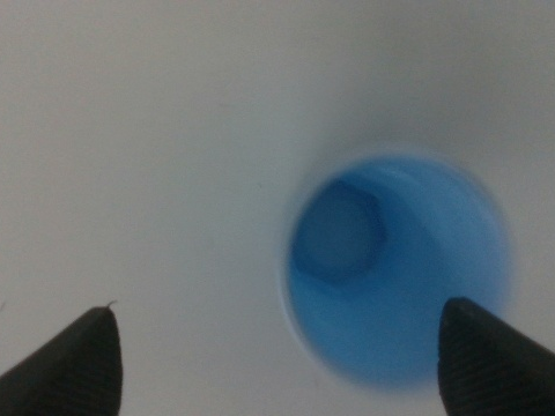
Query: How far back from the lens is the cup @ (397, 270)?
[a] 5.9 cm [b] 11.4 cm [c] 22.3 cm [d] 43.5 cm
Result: [c] 22.3 cm
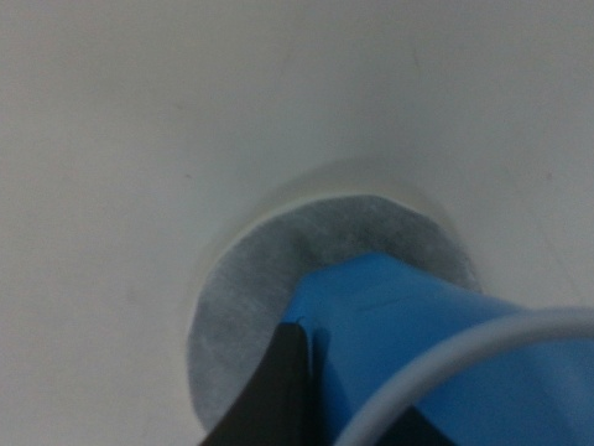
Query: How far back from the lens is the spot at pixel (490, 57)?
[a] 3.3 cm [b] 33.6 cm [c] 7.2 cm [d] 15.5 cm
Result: [d] 15.5 cm
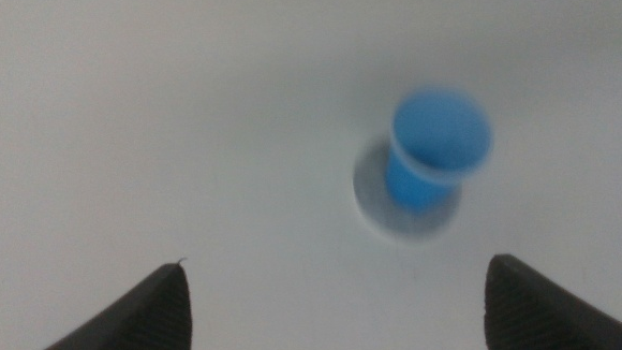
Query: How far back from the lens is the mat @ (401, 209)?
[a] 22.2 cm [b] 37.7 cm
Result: [b] 37.7 cm
